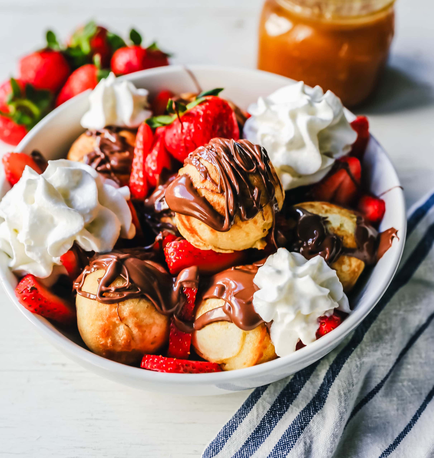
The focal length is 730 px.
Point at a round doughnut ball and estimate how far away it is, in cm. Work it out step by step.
Pixel: (239, 228)
Edge pixels: (176, 214), (270, 228)
Apparent span = sqrt((270 - 176)**2 + (228 - 214)**2) = 95 px
Physical span ~ 3.6 cm
Depth = focal length * physical span / apparent span = 730 * 3.6 / 95 = 27.7 cm
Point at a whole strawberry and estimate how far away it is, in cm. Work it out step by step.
Pixel: (200, 126)
Edge pixels: (166, 145), (231, 108)
Apparent span = sqrt((231 - 166)**2 + (145 - 108)**2) = 75 px
Physical span ~ 3.2 cm
Depth = focal length * physical span / apparent span = 730 * 3.2 / 75 = 31.1 cm
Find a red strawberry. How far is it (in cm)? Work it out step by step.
Pixel: (178, 365)
Edge pixels: (141, 362), (221, 369)
Apparent span = sqrt((221 - 141)**2 + (369 - 362)**2) = 80 px
Physical span ~ 3.0 cm
Depth = focal length * physical span / apparent span = 730 * 3.0 / 80 = 27.4 cm
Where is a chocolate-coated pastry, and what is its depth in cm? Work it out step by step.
Pixel: (226, 196)
Edge pixels: (197, 247), (254, 145)
Apparent span = sqrt((254 - 197)**2 + (247 - 145)**2) = 117 px
Physical span ~ 4.4 cm
Depth = focal length * physical span / apparent span = 730 * 4.4 / 117 = 27.5 cm
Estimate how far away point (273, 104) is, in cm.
33.1
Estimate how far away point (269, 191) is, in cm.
27.2
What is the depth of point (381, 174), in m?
0.320
